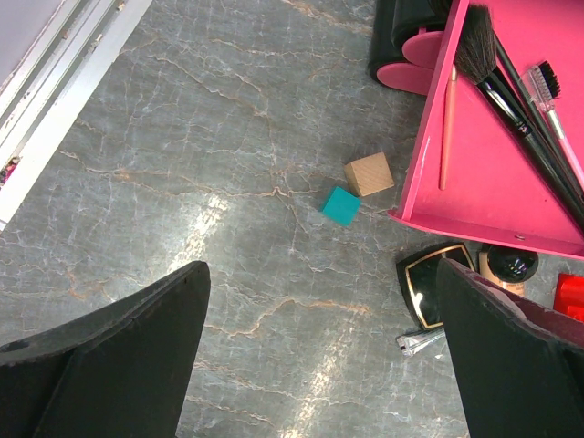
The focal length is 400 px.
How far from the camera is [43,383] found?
66 mm

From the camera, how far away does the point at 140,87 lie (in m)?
0.332

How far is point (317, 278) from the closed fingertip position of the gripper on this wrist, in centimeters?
19.8

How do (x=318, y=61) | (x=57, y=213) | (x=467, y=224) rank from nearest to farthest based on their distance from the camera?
(x=467, y=224), (x=57, y=213), (x=318, y=61)

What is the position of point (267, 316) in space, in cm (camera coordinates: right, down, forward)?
(-2.0, 8.3, 34.0)

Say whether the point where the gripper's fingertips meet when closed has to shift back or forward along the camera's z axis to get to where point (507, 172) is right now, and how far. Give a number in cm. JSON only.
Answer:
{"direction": "forward", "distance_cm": 9.7}

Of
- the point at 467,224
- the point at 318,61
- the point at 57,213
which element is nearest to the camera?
the point at 467,224

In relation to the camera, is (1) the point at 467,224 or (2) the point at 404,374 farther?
(2) the point at 404,374

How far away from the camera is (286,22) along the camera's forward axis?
344 millimetres

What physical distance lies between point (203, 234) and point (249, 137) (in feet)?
0.299

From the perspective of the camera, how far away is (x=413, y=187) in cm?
21.5

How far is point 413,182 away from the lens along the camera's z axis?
0.215 meters

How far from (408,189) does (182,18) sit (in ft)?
0.809

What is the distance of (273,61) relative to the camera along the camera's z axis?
34.3cm

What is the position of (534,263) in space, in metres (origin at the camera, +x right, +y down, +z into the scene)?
(0.153, 0.028, 0.235)

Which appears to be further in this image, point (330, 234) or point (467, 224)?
point (330, 234)

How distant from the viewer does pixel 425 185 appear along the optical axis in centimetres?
24.6

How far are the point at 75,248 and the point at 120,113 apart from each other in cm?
11.4

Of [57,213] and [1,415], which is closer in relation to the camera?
[1,415]

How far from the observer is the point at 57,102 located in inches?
13.09

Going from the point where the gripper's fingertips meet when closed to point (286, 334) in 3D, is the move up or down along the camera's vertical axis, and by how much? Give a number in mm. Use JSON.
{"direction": "down", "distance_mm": 80}

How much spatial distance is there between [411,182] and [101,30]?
11.46 inches

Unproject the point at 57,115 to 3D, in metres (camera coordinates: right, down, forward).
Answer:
(-0.186, -0.083, 0.330)

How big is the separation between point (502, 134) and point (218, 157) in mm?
218

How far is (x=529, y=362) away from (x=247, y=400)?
0.985ft

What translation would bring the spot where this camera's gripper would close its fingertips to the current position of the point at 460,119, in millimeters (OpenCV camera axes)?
(93, -81, 87)

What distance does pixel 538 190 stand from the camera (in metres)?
0.249
